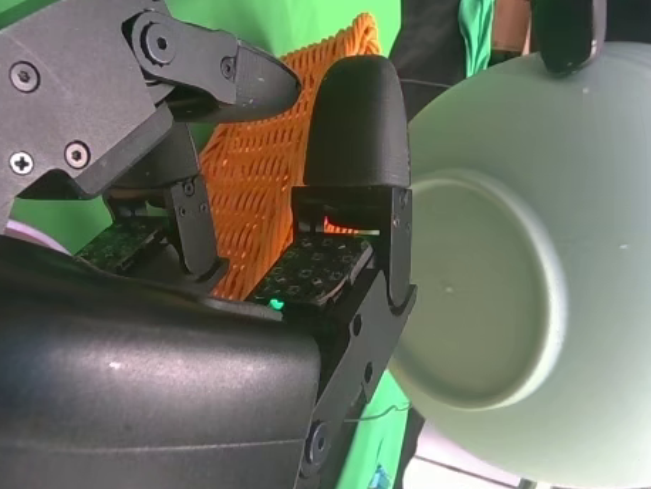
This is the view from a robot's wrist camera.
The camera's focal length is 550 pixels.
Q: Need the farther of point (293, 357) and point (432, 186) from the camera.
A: point (432, 186)
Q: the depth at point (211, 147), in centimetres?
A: roughly 34.3 centimeters
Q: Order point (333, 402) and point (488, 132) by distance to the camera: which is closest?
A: point (333, 402)
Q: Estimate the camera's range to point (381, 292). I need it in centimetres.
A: roughly 13.9 centimeters
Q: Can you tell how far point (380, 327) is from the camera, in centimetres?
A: roughly 14.0 centimeters
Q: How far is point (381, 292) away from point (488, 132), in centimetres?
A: roughly 9.6 centimeters
